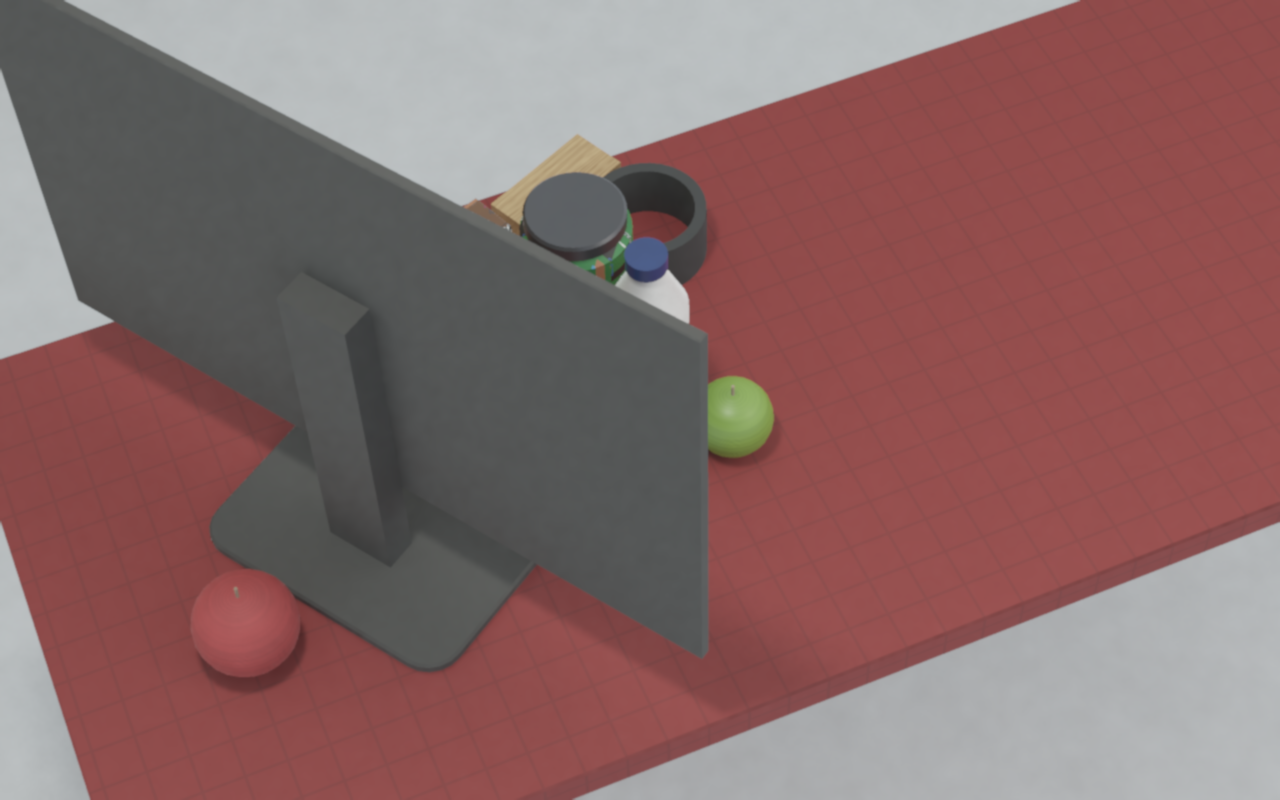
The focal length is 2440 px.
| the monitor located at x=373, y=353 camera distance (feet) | 5.1 |
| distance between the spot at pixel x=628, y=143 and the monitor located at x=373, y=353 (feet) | 4.8 |
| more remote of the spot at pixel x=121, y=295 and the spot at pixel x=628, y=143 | spot at pixel x=628, y=143 |
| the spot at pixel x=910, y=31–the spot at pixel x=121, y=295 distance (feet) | 5.1 |
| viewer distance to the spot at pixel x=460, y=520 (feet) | 5.8 |
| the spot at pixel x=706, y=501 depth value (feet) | 4.8 |
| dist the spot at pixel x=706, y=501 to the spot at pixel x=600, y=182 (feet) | 1.3 |
